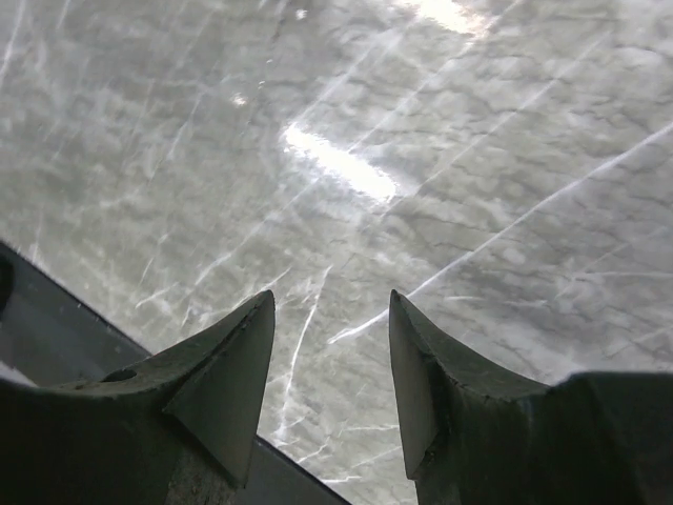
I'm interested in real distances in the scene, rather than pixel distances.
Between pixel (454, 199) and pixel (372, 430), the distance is 6.0 inches.
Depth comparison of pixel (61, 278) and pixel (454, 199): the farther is pixel (61, 278).
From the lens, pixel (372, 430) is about 10.0 inches away.
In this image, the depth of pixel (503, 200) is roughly 7.3 inches.
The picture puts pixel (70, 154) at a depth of 11.0 inches.
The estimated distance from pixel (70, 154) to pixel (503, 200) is 10.9 inches.
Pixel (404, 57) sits 7.2 inches from the camera.
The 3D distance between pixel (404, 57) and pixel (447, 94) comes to 1.0 inches.
